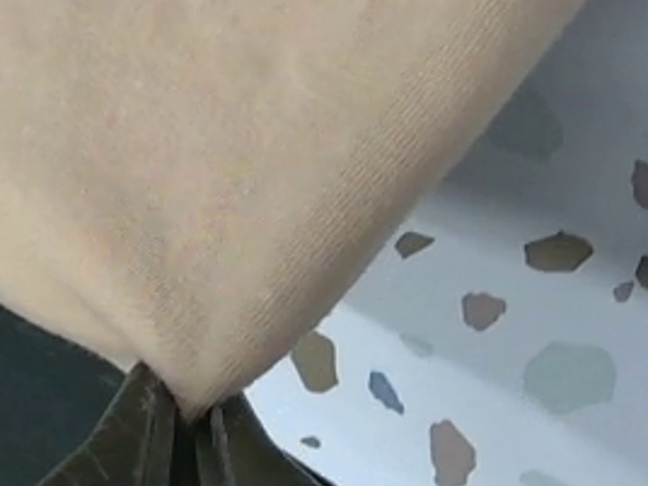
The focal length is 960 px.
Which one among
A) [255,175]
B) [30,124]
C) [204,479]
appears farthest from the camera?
[30,124]

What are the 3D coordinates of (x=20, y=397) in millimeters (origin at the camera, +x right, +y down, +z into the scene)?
(-109, 56, 331)

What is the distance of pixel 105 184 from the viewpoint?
18.6 centimetres

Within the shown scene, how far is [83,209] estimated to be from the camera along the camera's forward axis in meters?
0.185

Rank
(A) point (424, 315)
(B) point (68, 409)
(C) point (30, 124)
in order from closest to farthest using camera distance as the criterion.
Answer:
(C) point (30, 124) → (A) point (424, 315) → (B) point (68, 409)

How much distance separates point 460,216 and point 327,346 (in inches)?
2.19

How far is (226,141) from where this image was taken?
17.8cm

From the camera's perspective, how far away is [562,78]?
0.182 meters

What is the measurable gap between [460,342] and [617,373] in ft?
0.112

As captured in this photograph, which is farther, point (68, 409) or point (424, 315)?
point (68, 409)

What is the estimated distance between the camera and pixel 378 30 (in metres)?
0.165

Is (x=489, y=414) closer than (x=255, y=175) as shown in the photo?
No

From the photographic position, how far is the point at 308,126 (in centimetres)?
16.8

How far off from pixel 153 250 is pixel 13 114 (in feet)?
0.183

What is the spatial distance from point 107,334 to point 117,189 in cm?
3.3

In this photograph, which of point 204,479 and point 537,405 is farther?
point 537,405

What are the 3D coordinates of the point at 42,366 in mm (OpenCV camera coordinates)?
(-97, 42, 316)

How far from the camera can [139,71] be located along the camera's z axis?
0.633 feet

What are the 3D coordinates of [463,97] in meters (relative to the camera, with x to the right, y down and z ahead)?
(0.020, -0.022, 0.148)

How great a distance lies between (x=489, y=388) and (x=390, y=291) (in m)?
0.031

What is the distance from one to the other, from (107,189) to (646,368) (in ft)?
0.364

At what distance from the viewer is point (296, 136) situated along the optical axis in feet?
0.554

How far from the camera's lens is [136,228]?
17.6cm
